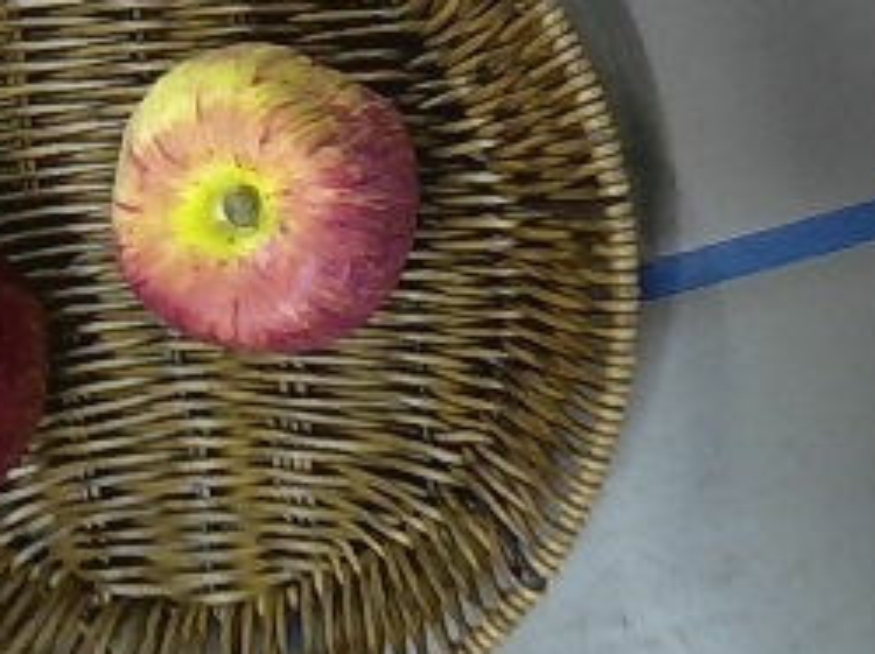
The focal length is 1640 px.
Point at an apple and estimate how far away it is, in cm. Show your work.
Position in the image: (267, 180)
Opposite edges: (119, 163), (411, 236)
Size in the image = √((411 - 119)² + (236 - 163)²) = 301 px
Physical size ≈ 6.6 cm
Distance from the camera = focal length × physical size / size in the image = 1640 × 6.6 / 301 = 36.0 cm
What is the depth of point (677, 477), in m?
0.429
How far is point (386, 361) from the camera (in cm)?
42.5
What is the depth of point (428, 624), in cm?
41.4
